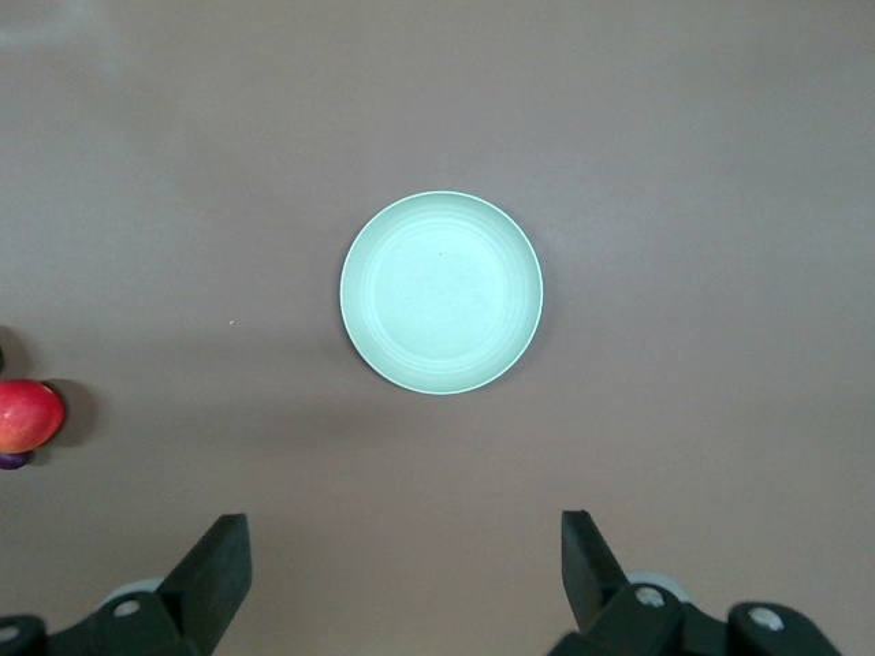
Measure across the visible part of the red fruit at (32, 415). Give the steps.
Actual size ~ 7.4 cm
Edges: (32, 380), (32, 448)
Size in the image = 448 - 380 = 68 px
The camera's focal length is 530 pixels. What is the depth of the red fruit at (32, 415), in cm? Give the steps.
Distance = focal length * actual size / size in the image = 530 * 7.4 / 68 = 57.7 cm
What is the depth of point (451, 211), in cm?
59.2
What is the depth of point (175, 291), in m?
0.601
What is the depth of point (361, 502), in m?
0.629
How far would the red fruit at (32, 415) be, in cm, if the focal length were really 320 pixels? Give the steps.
Distance = focal length * actual size / size in the image = 320 * 7.4 / 68 = 34.8 cm
